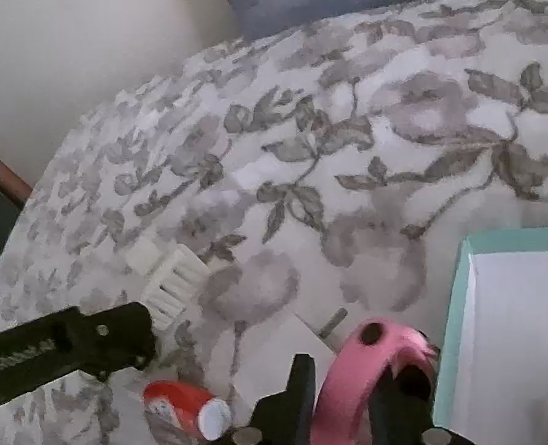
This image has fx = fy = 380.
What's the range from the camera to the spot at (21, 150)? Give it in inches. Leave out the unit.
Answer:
43.4
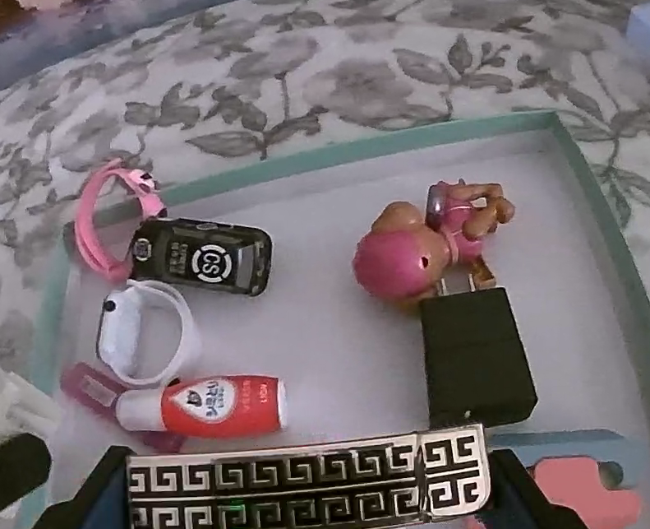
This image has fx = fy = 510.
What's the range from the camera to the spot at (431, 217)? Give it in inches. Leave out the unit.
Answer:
8.8
